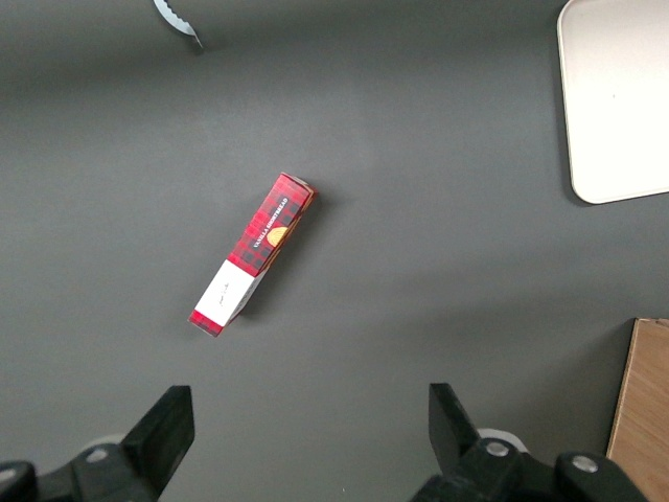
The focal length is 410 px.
- estimated 3D distance, the surface at [18, 270] to the surface at [541, 60]: 77.0 centimetres.
- the surface at [66, 434] compared to the surface at [541, 60], nearer: The surface at [541, 60].
- the surface at [81, 47] distance to camera: 52.5 centimetres.
- the surface at [643, 112] distance from viewpoint: 52.6 centimetres.
